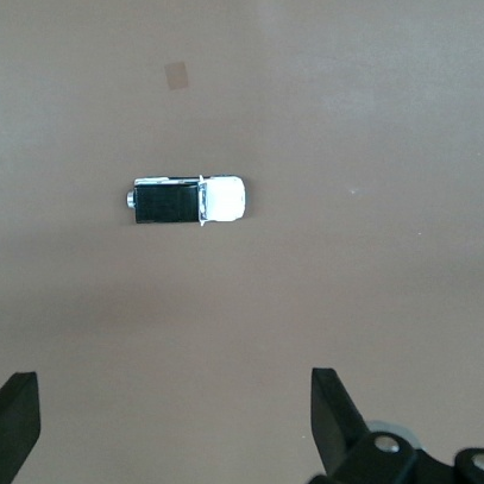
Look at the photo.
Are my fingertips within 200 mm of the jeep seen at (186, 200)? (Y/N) N
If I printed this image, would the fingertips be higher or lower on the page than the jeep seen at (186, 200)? lower
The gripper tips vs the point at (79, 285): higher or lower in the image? lower
